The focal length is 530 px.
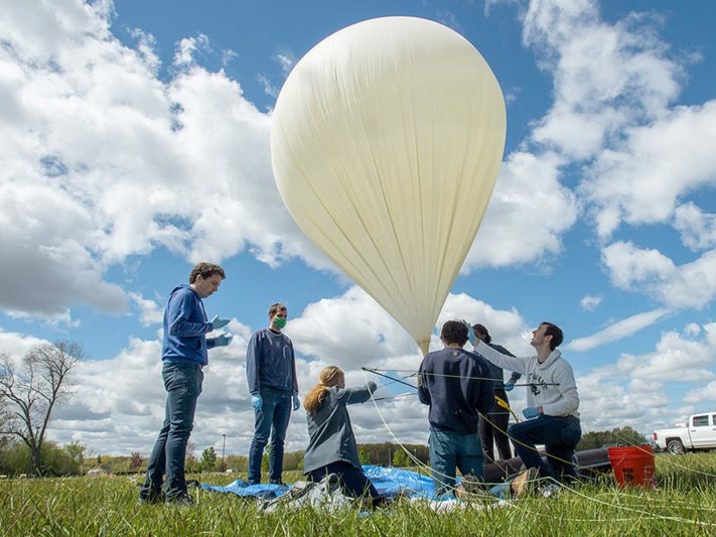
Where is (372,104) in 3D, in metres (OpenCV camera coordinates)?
(0.15, -1.65, 5.36)

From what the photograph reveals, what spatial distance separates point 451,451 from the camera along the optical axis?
14.6 feet

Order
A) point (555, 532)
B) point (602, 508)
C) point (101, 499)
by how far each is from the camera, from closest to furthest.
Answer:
point (555, 532) → point (602, 508) → point (101, 499)

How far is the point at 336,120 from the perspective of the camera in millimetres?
5496

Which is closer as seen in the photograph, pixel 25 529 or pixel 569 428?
pixel 25 529

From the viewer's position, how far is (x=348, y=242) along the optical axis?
5864 millimetres

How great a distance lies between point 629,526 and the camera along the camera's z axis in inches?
76.4

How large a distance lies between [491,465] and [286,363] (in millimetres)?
2450

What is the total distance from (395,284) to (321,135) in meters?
1.73

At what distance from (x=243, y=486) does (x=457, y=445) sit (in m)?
2.11

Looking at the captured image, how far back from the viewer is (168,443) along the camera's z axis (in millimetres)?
4023

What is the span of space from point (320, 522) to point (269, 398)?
3640 mm

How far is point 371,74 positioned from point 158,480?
13.5 feet

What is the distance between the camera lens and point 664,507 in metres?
2.20

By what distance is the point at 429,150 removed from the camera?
5.40 meters

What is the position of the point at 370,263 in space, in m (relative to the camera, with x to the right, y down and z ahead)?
(0.14, -0.06, 5.76)

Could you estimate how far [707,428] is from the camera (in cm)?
1758

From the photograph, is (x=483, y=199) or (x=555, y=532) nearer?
(x=555, y=532)

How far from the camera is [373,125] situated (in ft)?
17.6

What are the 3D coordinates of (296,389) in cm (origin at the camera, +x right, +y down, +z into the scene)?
(-70, 139, 624)

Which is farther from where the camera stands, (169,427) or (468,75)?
(468,75)

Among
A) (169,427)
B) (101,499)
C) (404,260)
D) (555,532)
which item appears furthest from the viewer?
(404,260)

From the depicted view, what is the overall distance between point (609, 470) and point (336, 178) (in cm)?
395
